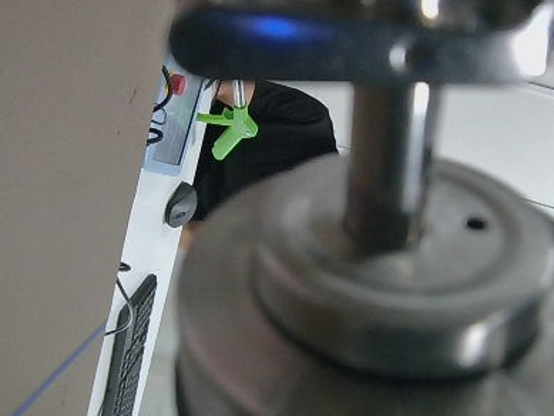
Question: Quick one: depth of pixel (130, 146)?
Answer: Approximately 59.3 centimetres.

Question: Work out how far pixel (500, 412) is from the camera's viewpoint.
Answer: The depth is 11.8 centimetres.

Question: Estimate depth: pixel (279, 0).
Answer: That's 10.9 centimetres.

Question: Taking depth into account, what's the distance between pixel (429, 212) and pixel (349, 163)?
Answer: Just about 2.3 centimetres.

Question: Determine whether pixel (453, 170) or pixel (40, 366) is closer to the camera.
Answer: Pixel (453, 170), it seems.

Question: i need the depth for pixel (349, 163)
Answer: Estimated at 13.3 centimetres.

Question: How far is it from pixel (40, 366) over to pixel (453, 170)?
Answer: They're about 47.5 centimetres apart.

